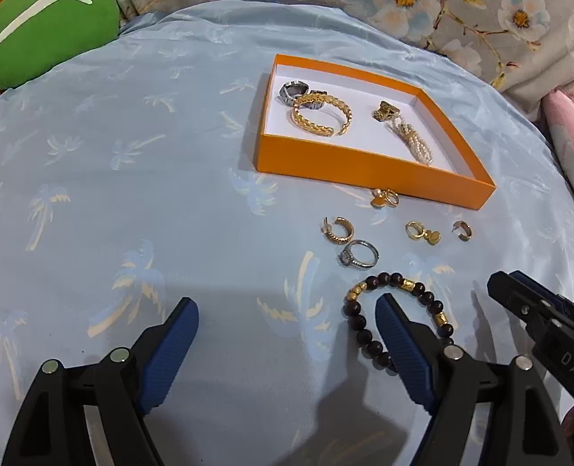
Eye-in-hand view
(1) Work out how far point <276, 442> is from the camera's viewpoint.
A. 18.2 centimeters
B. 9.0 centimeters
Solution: B.
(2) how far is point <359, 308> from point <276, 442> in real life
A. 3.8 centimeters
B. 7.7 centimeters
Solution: B.
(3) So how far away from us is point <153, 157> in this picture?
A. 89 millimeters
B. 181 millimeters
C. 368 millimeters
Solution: B.
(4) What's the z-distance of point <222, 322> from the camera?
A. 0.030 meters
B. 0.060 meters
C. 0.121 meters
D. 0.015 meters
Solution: C.
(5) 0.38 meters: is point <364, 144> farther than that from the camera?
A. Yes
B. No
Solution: B.
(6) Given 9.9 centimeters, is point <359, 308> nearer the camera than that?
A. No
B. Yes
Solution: A.
